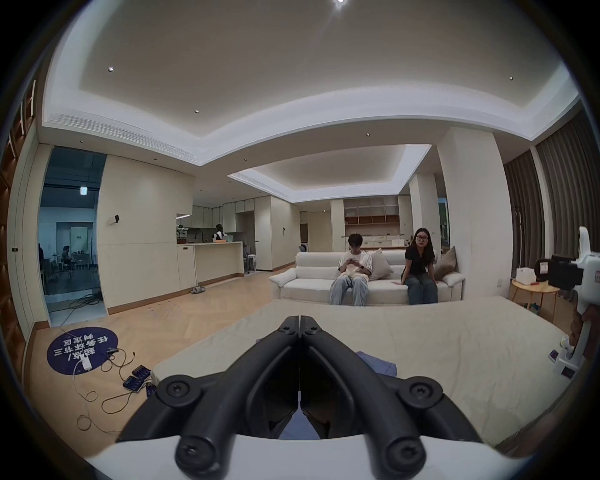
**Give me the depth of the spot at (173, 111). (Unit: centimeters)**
Maybe 148 centimeters.

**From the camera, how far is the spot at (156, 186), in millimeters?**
Close to 2294 millimeters.

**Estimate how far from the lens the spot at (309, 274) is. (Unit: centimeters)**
Its depth is about 286 centimeters.

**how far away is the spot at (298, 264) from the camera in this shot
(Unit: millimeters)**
About 3016 millimeters.

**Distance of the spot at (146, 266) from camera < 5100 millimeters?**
Yep

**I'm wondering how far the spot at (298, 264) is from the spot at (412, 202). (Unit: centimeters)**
~333 centimeters

